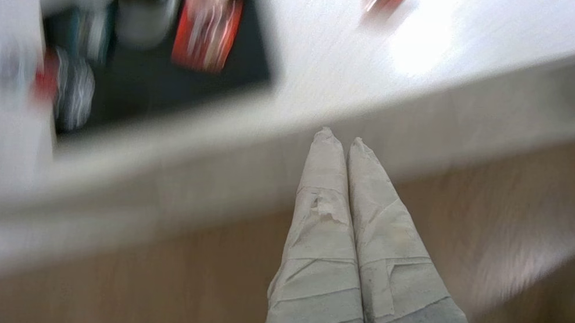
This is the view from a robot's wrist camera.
### distance camera pixel (47, 4)
In centimetres, please.
69.5

### What depth would a depth sensor at the camera report for pixel (526, 51) (centimetres)?
42.7

### What distance separates pixel (521, 27) from the camera (centimetres)?
43.4

### Depth ordering question: pixel (164, 46) in front of pixel (536, 305) relative to the camera?
yep

